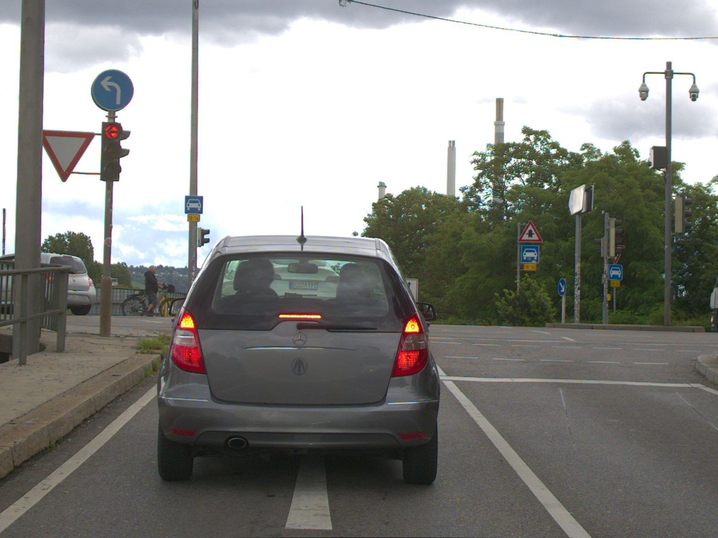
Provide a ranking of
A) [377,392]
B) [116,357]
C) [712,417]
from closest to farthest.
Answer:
[377,392], [712,417], [116,357]

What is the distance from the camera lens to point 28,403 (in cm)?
1243

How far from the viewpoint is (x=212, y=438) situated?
9038mm

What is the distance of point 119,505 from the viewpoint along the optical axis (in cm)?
880

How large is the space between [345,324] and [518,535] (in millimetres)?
2008

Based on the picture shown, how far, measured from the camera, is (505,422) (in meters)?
13.7

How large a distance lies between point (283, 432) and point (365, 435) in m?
0.47

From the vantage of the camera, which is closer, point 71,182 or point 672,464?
point 672,464

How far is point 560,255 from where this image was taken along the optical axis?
63.4m

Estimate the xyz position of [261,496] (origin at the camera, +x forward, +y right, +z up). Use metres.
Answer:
(9.26, -0.59, -1.36)

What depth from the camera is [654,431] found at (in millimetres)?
13345

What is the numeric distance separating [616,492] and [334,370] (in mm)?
2014

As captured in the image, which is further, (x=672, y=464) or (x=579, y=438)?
(x=579, y=438)

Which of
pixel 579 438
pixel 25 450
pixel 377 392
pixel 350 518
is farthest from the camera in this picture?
pixel 579 438

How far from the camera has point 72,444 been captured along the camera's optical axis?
11195 mm

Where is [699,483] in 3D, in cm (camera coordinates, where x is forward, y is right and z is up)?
(1020, 226, -141)

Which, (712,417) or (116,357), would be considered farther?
(116,357)

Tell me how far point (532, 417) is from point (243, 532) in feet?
21.0

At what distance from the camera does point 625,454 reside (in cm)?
1158

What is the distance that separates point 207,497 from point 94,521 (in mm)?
1034

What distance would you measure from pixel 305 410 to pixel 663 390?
9.68 meters

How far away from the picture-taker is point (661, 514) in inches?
354

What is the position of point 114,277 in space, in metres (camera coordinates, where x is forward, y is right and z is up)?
(36.23, -5.76, -0.19)
